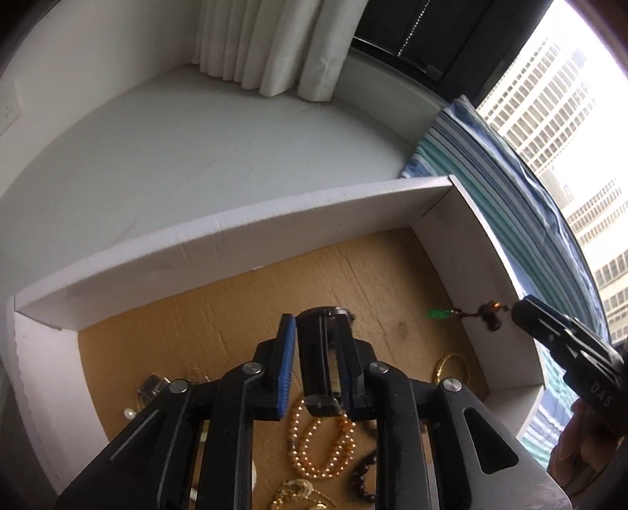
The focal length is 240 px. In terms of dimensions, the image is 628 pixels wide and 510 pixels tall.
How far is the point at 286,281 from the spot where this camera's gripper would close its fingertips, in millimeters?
114

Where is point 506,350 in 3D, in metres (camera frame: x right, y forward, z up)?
(0.248, 0.218, -0.117)

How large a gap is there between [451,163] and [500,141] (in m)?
0.149

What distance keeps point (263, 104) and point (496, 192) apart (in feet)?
1.593

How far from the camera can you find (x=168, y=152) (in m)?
0.282

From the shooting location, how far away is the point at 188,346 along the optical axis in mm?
188

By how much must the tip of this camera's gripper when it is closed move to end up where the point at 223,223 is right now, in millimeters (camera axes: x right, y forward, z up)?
(-56, 15, 58)

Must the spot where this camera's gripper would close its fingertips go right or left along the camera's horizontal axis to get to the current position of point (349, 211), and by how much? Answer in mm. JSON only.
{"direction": "right", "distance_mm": 33}

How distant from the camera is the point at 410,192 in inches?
8.52

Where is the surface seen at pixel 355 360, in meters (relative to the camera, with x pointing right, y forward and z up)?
(0.016, 0.082, -0.037)

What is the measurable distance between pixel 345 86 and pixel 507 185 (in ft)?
1.280

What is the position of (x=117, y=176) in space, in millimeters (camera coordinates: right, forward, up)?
(-272, 244, 116)

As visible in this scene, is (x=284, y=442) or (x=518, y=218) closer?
(x=284, y=442)

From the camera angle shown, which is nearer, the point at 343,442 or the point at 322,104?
the point at 343,442

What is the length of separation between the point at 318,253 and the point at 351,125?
30.6cm

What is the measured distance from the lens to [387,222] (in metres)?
0.278

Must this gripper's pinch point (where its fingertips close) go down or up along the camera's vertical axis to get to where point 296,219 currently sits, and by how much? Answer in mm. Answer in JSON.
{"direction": "up", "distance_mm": 64}

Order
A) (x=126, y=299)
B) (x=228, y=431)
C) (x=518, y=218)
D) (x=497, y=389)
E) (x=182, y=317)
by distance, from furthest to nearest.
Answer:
(x=518, y=218)
(x=497, y=389)
(x=182, y=317)
(x=126, y=299)
(x=228, y=431)

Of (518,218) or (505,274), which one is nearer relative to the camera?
(505,274)

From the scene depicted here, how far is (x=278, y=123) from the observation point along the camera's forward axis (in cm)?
36.4

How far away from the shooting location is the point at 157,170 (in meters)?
0.265

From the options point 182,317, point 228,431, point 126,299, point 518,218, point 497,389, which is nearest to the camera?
point 228,431

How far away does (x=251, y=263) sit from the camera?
8.63 inches

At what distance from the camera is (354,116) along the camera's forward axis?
437 mm

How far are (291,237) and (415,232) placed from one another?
0.666 ft

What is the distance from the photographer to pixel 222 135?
12.57 inches

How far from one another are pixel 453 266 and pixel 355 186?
0.186m
